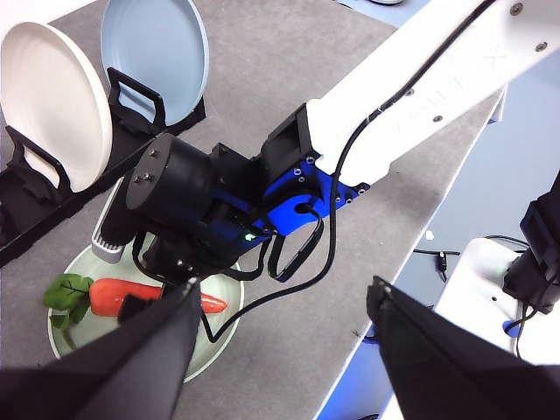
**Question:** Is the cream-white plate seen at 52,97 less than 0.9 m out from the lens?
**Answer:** yes

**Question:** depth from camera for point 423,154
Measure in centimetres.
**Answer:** ~61.4 cm

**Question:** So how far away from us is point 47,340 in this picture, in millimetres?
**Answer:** ~424 mm

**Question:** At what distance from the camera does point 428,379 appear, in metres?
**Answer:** ~0.092 m

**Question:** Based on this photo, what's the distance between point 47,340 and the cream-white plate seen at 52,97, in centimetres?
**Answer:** ~28.7 cm

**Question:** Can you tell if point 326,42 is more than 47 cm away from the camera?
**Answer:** yes

